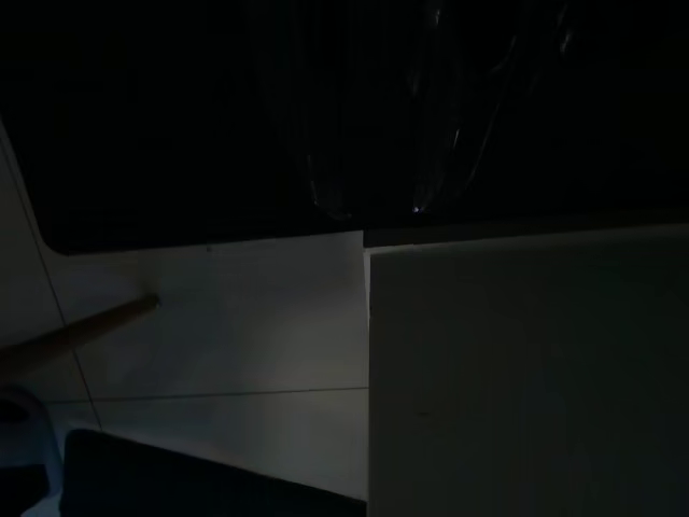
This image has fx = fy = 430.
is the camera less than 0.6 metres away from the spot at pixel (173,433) nope
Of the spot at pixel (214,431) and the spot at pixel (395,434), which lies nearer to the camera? the spot at pixel (395,434)
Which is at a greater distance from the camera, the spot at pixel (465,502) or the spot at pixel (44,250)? the spot at pixel (44,250)
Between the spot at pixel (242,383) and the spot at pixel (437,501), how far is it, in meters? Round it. 0.62 metres
